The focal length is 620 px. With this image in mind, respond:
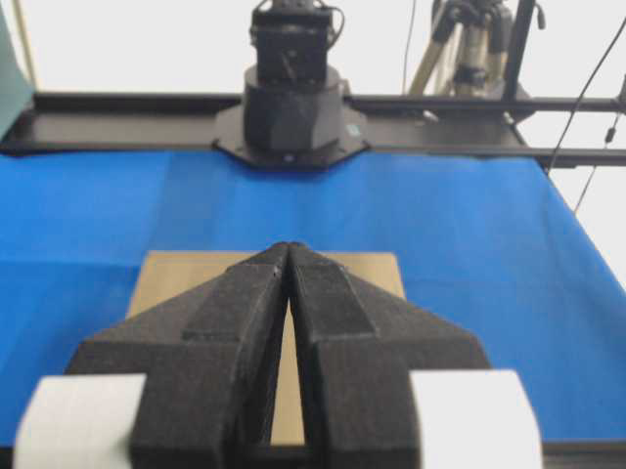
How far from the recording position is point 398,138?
0.940 meters

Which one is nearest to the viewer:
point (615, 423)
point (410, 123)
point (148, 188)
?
point (615, 423)

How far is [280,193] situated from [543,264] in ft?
1.039

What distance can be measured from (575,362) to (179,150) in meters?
0.584

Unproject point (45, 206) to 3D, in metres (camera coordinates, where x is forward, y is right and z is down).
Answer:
(0.738, -0.304, -0.028)

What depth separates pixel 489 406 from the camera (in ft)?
0.295

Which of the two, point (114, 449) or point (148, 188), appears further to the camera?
point (148, 188)

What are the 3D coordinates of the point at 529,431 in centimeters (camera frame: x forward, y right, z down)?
(8.8, 3.2, 2.9)

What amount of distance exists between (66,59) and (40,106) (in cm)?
53.6

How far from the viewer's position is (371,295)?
0.116 m

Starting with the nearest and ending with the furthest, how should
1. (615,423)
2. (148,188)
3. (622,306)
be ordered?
(615,423) < (622,306) < (148,188)

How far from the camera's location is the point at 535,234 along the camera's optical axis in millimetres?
701

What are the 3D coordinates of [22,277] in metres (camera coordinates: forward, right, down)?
(0.613, -0.275, 0.047)

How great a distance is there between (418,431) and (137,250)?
0.602 m

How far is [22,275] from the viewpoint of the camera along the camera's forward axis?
2.027 feet

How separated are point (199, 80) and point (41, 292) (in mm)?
1041

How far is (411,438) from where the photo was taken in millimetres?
87

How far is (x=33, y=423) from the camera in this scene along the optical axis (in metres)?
0.090

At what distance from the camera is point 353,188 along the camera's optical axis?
0.792 metres

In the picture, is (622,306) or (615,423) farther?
(622,306)

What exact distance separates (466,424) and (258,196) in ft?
2.247

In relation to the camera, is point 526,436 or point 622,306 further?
point 622,306

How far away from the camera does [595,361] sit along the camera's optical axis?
52.2cm
